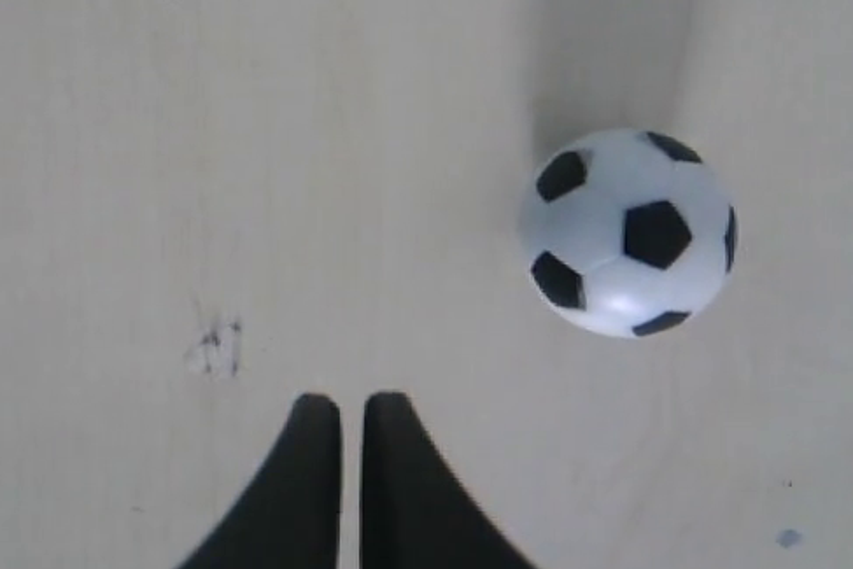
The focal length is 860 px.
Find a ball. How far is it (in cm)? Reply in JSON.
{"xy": [627, 233], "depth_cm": 13.3}
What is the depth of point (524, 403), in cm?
17.4
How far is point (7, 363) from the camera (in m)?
0.17
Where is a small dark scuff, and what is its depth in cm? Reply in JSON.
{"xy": [216, 347], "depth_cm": 16.9}
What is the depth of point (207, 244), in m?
0.17
